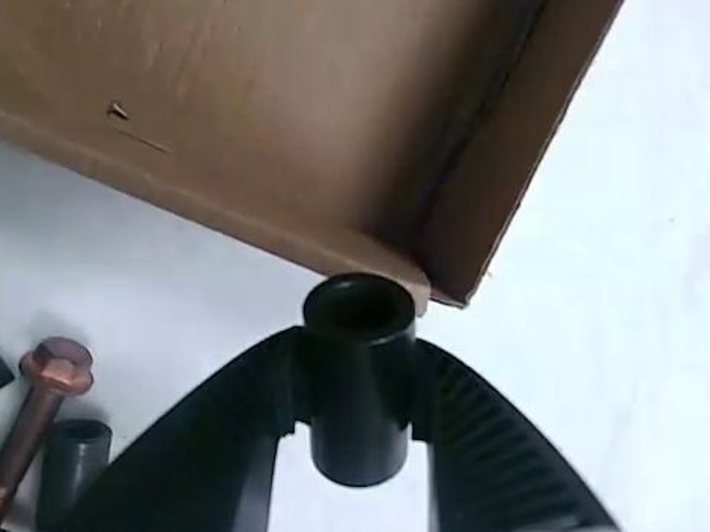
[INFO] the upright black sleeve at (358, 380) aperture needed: 0.020 meters
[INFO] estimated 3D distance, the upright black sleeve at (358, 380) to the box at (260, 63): 0.105 meters
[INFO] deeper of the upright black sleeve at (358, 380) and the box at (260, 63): the box
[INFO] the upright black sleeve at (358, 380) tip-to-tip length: 0.042 meters
